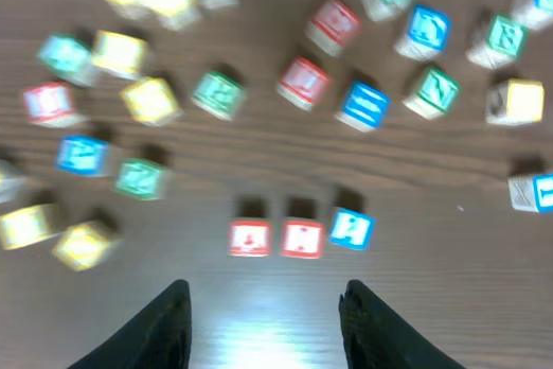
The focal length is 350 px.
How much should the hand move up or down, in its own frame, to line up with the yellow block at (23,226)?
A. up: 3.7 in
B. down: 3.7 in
B

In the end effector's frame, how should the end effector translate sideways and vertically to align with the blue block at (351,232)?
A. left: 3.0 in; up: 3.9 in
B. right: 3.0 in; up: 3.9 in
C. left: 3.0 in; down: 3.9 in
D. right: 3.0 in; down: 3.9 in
D

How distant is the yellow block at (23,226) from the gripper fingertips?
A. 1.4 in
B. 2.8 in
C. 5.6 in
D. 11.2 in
D

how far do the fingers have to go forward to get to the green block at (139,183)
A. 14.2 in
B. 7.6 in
B

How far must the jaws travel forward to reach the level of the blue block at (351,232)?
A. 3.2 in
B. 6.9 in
B

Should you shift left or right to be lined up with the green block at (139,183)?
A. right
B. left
B

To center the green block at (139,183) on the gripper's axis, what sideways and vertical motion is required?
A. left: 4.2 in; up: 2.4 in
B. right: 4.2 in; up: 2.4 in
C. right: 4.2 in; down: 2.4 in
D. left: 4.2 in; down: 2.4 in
D

